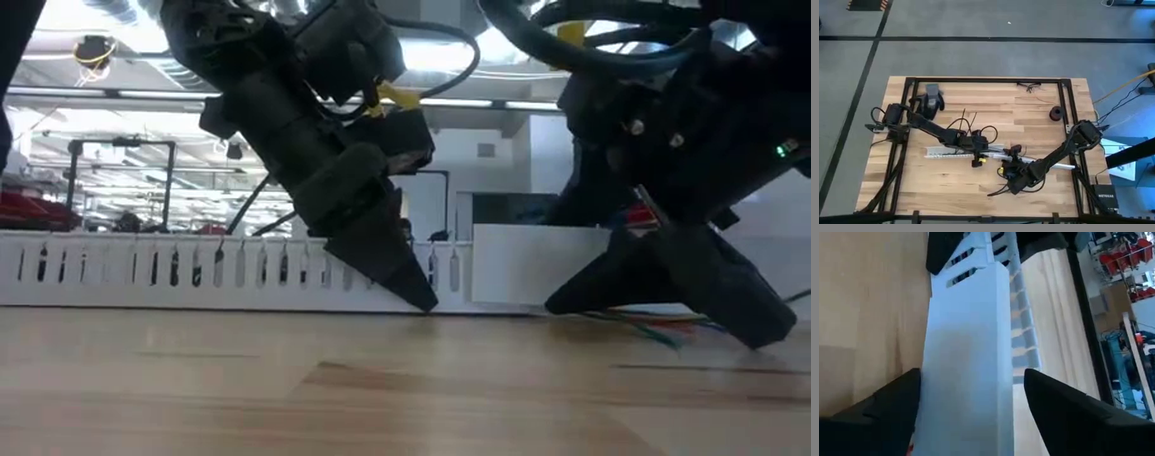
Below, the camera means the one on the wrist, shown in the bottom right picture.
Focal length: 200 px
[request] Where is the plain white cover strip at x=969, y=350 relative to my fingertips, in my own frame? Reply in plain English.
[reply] Shift 0.2 in to the left, 0.7 in up and 0.2 in back.
